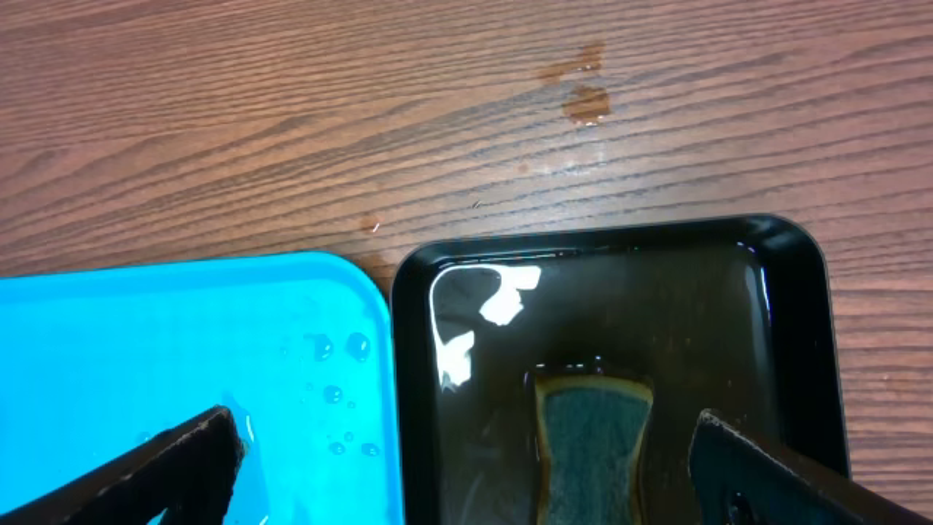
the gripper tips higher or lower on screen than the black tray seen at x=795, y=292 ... lower
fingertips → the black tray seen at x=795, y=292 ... 8 inches
